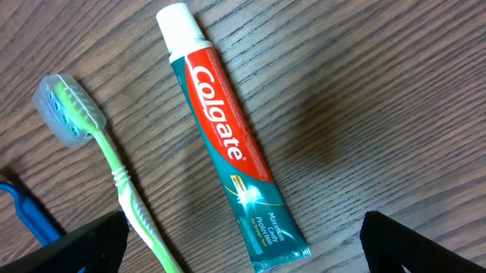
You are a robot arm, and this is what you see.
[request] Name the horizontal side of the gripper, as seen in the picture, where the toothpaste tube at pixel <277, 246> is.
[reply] Right.
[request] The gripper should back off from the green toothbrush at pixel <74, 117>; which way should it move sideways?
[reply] Right.
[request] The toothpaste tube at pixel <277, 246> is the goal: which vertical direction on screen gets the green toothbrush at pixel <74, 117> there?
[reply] Down.
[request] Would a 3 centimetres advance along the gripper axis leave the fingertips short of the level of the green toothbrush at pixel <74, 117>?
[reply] Yes.
